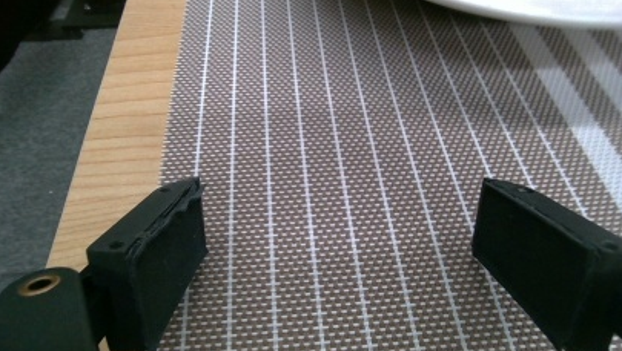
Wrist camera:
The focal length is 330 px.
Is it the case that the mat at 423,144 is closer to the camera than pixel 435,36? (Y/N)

Y

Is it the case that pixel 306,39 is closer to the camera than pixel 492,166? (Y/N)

N

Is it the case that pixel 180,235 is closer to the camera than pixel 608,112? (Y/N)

Y

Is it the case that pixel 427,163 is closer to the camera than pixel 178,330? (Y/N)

N

